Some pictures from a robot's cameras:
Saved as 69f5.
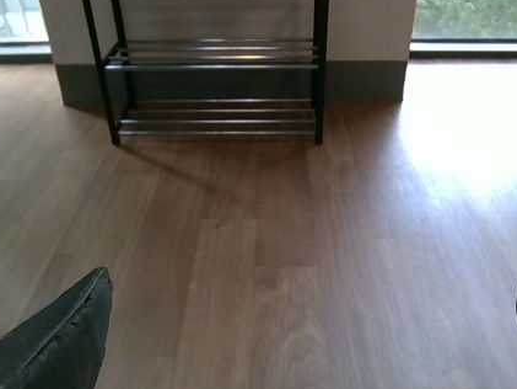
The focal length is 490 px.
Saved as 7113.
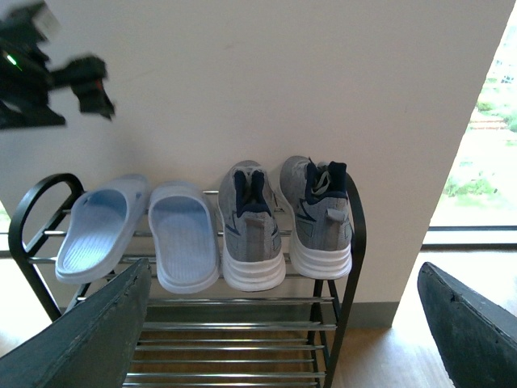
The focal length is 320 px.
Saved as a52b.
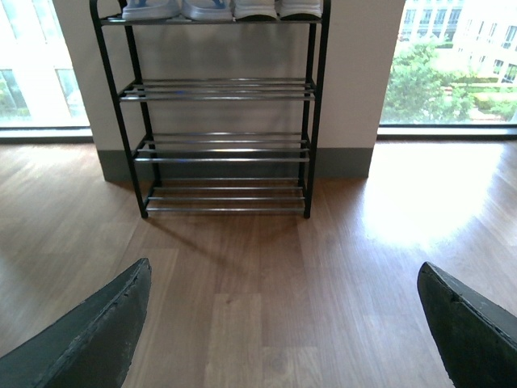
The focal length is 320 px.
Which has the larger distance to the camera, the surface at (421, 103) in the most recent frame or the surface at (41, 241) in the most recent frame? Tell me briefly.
Farther: the surface at (421, 103) in the most recent frame
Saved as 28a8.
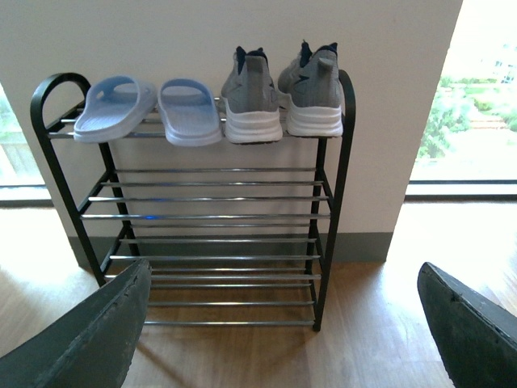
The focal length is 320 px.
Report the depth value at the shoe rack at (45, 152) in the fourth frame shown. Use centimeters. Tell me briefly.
Looks like 52.9 cm.
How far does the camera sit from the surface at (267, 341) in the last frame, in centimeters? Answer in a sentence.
The camera is 78.0 cm from the surface at (267, 341) in the last frame.
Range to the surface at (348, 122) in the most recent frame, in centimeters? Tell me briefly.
It's 48.3 cm away.
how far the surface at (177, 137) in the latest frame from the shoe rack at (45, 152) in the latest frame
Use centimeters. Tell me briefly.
I'd say 22.5 cm.
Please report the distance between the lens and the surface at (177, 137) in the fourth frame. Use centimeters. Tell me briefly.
Its depth is about 51.6 cm.
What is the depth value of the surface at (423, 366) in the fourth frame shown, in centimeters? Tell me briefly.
Close to 72.7 cm.
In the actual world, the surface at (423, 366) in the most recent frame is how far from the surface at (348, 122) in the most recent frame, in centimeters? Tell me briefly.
roughly 60.4 cm
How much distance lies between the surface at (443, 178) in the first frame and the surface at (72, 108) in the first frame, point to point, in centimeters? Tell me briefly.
Around 105.6 cm, point to point.
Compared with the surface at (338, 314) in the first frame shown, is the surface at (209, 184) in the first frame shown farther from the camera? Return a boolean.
True
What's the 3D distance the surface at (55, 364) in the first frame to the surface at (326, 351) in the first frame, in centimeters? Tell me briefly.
I get 68.7 cm.
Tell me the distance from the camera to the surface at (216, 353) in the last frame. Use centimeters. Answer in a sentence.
The surface at (216, 353) in the last frame sits about 75.8 cm away.
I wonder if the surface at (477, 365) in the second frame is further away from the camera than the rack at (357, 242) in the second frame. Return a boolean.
False
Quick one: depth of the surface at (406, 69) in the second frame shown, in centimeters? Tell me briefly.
53.2 cm from the camera.
